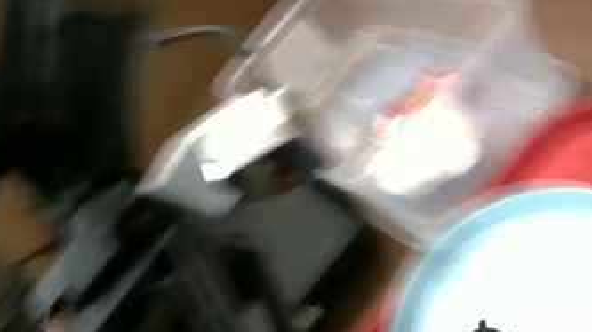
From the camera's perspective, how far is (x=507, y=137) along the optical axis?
0.44 m

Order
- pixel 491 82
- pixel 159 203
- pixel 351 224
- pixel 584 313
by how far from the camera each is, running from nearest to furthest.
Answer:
pixel 159 203, pixel 584 313, pixel 491 82, pixel 351 224

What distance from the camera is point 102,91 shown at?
25.4 centimetres

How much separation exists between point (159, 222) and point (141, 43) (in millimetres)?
85

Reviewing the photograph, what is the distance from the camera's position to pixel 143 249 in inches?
8.75

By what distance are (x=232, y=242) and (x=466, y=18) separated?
32.6 cm

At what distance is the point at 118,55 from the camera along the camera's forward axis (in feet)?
0.82

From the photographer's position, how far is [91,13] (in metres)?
0.24

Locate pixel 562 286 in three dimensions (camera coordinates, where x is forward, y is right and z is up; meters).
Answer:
(0.358, 0.159, -0.072)

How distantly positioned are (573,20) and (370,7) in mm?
207

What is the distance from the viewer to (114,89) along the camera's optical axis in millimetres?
255

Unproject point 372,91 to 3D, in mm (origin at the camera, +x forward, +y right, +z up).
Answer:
(623, 81, 80)

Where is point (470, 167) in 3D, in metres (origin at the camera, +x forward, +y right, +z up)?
(0.440, 0.129, -0.001)

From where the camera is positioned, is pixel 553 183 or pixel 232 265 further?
pixel 553 183

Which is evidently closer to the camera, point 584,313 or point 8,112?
point 8,112

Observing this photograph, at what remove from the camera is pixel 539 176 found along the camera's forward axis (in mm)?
418

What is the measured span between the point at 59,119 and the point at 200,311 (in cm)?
11.2

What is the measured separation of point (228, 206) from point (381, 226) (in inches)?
10.37

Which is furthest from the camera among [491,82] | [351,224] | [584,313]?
[351,224]

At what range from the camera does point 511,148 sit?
434 mm

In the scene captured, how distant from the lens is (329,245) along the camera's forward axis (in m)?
0.52

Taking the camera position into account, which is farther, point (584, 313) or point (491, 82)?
point (491, 82)

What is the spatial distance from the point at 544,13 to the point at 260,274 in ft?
1.29
